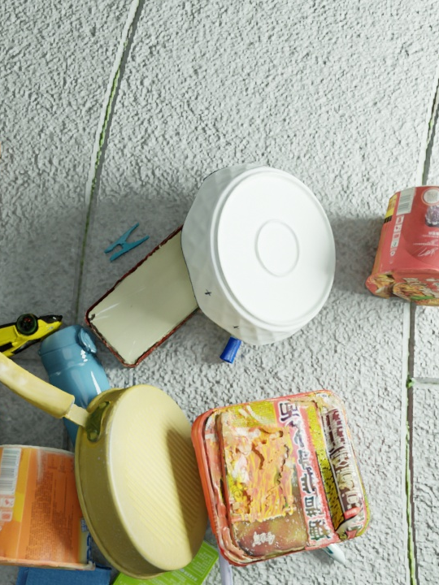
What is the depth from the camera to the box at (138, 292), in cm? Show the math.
Edge pixels: (84, 319), (181, 230)
Actual size across the view: about 15.0 cm
Size in pixels = sqrt((181 - 84)^2 + (319 - 230)^2) = 132 px
Focal length: about 750 px
Depth = focal length * actual size / size in pixels = 750 * 15.0 / 132 = 85.2 cm
